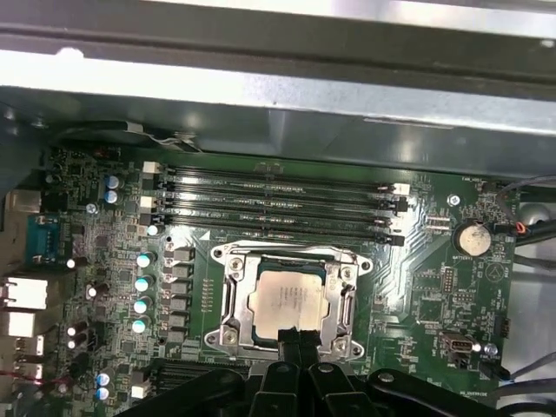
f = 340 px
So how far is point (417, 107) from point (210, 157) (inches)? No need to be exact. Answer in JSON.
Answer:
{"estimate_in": 7}
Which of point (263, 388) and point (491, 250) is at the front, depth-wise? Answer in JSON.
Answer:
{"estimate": "point (263, 388)"}
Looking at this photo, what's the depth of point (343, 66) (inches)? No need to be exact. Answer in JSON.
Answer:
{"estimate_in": 3}
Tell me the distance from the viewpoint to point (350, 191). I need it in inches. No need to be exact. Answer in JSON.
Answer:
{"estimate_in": 9}
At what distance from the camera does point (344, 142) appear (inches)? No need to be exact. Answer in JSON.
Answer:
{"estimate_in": 6}
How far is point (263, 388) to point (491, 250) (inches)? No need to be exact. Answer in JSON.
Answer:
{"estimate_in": 8}
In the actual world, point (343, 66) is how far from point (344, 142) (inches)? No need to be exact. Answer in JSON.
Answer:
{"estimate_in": 4}
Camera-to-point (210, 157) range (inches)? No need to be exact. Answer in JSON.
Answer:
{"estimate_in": 9}
